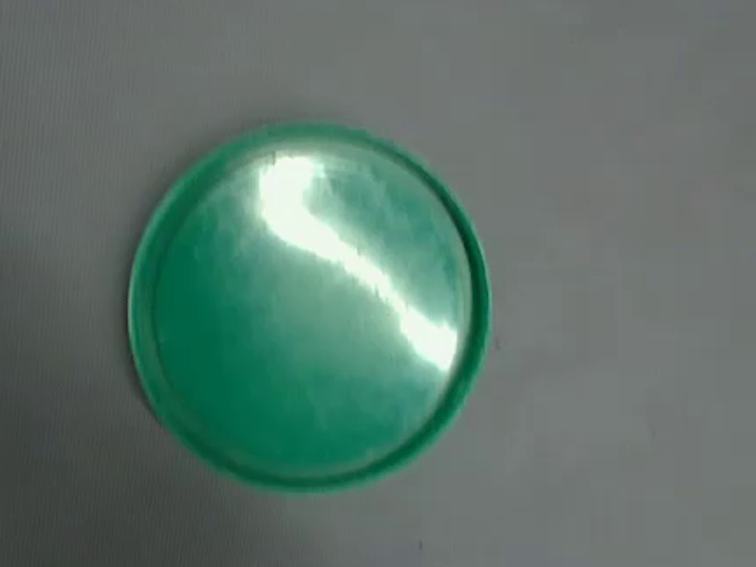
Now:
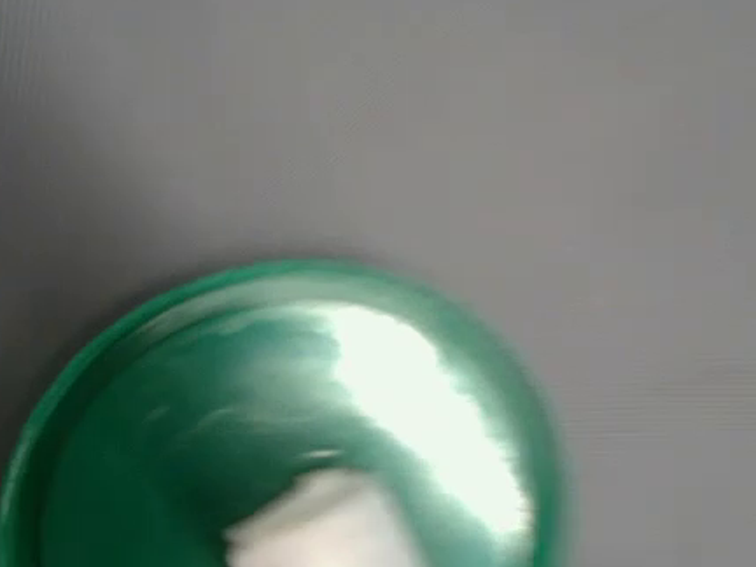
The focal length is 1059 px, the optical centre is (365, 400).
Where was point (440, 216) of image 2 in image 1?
[433, 121]
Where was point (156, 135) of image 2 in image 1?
[249, 66]
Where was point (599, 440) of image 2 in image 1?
[543, 279]
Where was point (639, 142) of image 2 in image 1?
[565, 72]
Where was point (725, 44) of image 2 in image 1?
[621, 6]
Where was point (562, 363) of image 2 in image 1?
[517, 224]
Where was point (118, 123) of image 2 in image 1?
[224, 58]
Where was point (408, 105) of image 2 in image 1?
[412, 46]
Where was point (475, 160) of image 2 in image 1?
[456, 83]
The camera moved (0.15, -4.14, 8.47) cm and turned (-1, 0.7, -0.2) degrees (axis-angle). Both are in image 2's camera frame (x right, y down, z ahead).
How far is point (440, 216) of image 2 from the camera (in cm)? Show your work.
Match in image 1: (433, 121)
Lens distortion: small
Without the rotation = (433, 121) rotated by (1, -0.7, 0.2) degrees = (421, 102)
Disparity in y = 102 − 216 = -114 px
Pixels from centre = 102 − 400 = -298 px
Depth = (focal length × move down − pixels from centre × move ahead) / disparity = (1059 × (-4.14) − (-298) × 8.47) / (-114) = (-4384.26 − (-2524.06)) / (-114) = -1860.2 / (-114) = 16.3 cm
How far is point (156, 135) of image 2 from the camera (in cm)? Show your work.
Match in image 1: (249, 66)
Lens distortion: small
Without the rotation = (249, 66) rotated by (1, -0.7, 0.2) degrees = (236, 45)
Disparity in y = 45 − 135 = -90 px
Pixels from centre = 45 − 400 = -355 px
Depth = (focal length × move down − pixels from centre × move ahead) / disparity = (1059 × (-4.14) − (-355) × 8.47) / (-90) = (-4384.26 − (-3006.85)) / (-90) = -1377.41 / (-90) = 15.3 cm
